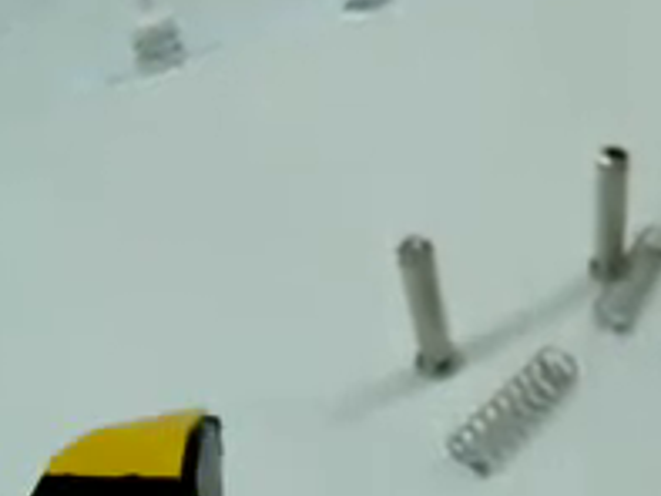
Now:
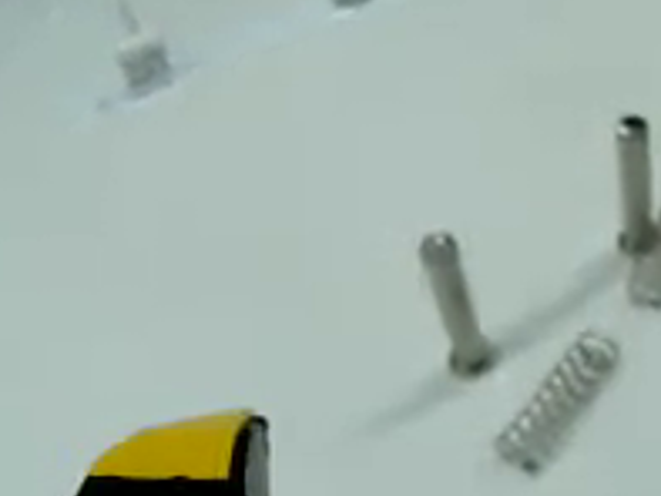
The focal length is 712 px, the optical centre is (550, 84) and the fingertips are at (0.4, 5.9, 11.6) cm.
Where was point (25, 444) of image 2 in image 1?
out of view
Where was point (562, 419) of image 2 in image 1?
[517, 427]
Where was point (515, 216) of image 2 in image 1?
[494, 224]
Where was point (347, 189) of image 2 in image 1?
[336, 186]
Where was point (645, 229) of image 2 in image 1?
[617, 256]
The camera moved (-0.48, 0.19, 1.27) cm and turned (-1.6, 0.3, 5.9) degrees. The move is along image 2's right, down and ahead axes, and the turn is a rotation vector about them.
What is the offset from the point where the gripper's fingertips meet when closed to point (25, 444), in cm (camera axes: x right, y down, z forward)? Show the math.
In image 1: out of view, so can't triangulate
Depth by eye ≈ 20.1 cm
Right of the camera ≈ -21.2 cm
Down from the camera ≈ 14.5 cm
From the fingertips = (right, down, depth) − fingertips = (-21.2, 14.5, 20.1) − (0.4, 5.9, 11.6) = (-21.6, 8.6, 8.5) cm
Between the fingers? no
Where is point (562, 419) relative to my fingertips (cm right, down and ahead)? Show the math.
In image 1: (517, 427)
Lens distortion: too large to triangulate
Depth by eye ≈ 21.2 cm
Right of the camera ≈ 0.4 cm
Down from the camera ≈ 10.9 cm
From the fingertips = (right, down, depth) − fingertips = (0.4, 10.9, 21.2) − (0.4, 5.9, 11.6) = (0.0, 5.0, 9.6) cm
Between the fingers? no
